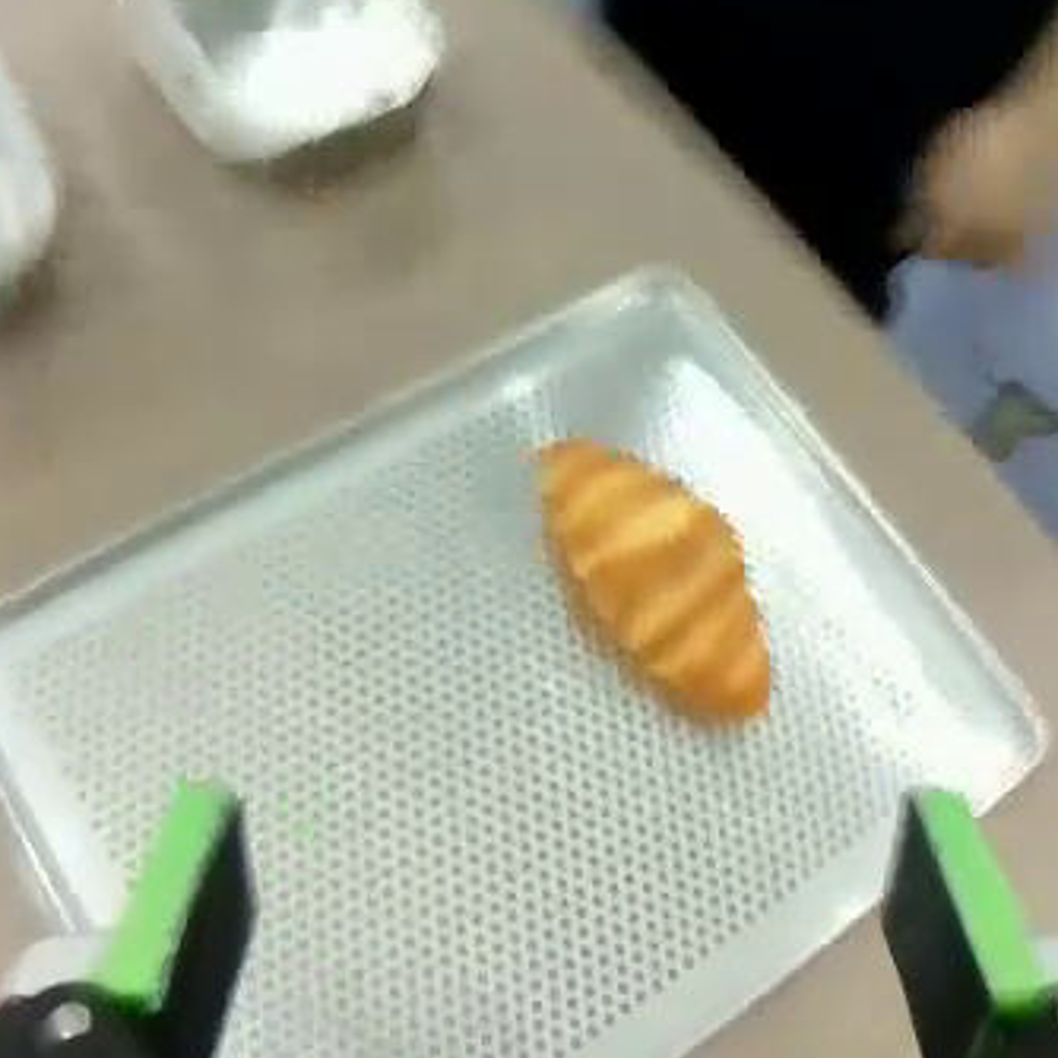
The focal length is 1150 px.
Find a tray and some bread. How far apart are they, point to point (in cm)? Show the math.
Tray: at (381, 783), depth ≈ 45.6 cm
Bread: at (654, 574), depth ≈ 46.7 cm
Gap across the image ≈ 14.1 cm
Depth gap = 46.7 - 45.6 = 1.1 cm
Distance = √(gap across the image² + depth gap²) = √(14.1² + 1.1²) = 14.1 cm
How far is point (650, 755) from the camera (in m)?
0.478
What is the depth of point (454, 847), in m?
0.448
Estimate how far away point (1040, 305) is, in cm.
181.5
